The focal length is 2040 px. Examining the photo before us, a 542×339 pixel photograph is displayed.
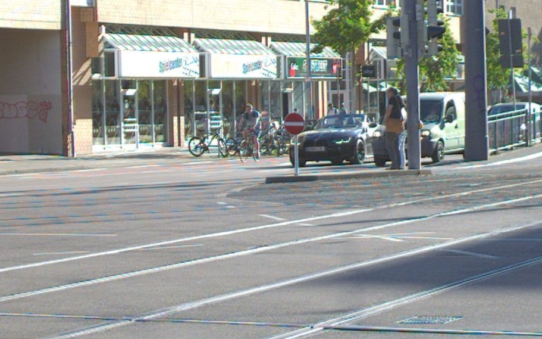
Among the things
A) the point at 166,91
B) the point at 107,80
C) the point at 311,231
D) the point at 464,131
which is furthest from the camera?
the point at 166,91

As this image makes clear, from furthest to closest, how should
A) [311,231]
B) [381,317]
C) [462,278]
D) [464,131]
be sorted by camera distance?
[464,131], [311,231], [462,278], [381,317]

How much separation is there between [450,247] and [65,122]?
5274 centimetres

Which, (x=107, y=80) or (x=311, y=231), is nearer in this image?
(x=311, y=231)

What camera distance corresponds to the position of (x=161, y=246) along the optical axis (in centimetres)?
1924

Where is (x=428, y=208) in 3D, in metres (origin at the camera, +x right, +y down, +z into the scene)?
(1.92, 0.47, 24.92)

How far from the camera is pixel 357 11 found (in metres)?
79.1

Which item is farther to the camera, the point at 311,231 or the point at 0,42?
the point at 0,42

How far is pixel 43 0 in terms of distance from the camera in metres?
67.8

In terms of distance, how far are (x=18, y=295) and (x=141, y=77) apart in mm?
61725

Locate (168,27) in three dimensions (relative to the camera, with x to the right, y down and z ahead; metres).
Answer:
(-3.83, -5.25, 75.61)

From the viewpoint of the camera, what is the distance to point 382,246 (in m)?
19.0

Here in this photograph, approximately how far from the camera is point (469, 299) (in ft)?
47.1

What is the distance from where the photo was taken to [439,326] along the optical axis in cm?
1276

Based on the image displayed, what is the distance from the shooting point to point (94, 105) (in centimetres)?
7256

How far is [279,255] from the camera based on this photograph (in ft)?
59.4

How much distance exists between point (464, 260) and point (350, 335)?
538 centimetres

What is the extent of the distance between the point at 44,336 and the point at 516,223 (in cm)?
1063

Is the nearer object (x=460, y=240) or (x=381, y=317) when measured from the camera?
(x=381, y=317)

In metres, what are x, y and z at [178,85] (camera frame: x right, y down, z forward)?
(-3.60, -3.26, 79.55)

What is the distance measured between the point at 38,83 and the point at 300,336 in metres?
59.5

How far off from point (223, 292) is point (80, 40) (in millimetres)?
56299

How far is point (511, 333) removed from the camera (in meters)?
12.3
